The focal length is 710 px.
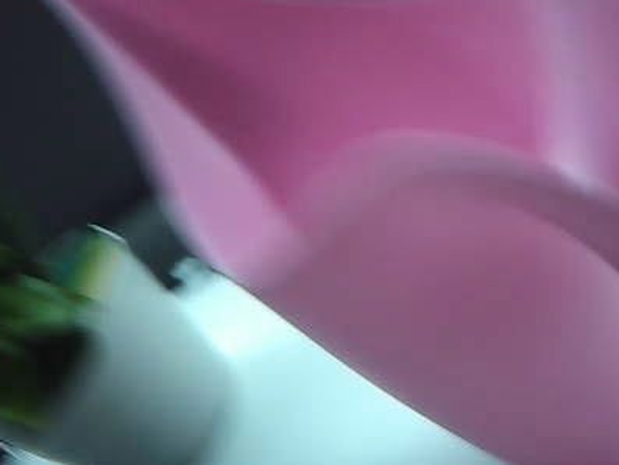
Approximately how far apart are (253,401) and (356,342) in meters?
0.310

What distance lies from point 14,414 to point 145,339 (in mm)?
118

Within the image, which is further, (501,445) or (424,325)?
(501,445)

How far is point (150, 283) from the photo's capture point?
1.615 ft

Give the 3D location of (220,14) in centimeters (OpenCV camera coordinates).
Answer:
(-3.6, -8.8, 29.4)

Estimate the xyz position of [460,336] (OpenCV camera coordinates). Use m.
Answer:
(0.043, 0.029, 0.200)

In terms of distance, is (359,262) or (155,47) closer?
(359,262)

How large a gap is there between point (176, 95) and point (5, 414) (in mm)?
181

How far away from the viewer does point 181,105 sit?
0.294 metres

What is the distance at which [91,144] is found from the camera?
2.387 ft

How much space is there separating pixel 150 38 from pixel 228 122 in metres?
0.046

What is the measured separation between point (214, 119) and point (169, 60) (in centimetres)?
3.0

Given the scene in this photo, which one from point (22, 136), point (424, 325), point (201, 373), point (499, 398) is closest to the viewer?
point (424, 325)

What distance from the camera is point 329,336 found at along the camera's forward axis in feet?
0.658

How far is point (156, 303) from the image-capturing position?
0.481 m

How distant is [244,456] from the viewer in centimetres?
46.1

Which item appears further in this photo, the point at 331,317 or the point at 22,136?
the point at 22,136

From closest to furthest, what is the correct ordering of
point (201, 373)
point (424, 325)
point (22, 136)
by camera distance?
1. point (424, 325)
2. point (201, 373)
3. point (22, 136)

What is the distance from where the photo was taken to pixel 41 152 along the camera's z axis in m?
0.735

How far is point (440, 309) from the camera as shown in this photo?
0.192 metres

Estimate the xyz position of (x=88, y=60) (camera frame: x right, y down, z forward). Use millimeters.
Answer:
(-205, -158, 667)

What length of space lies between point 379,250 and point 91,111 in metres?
0.589

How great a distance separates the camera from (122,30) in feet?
0.968
